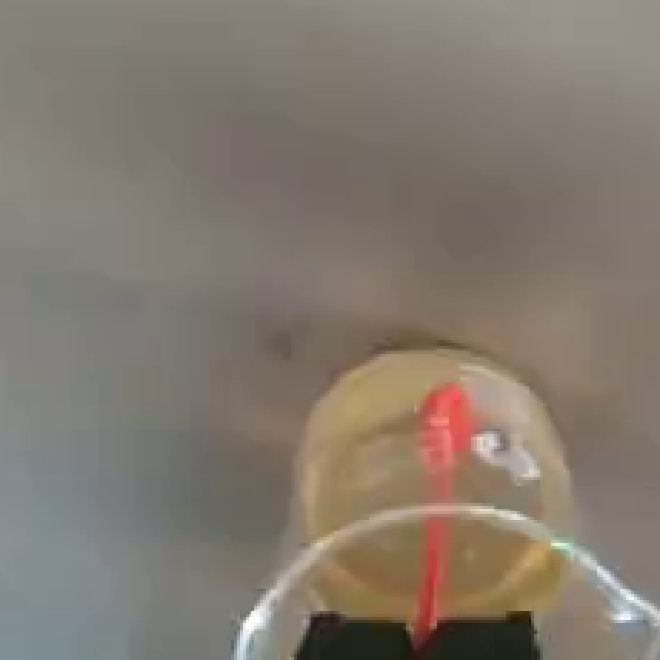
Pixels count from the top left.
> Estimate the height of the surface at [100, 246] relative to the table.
~0.0 cm
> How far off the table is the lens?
~26.8 cm
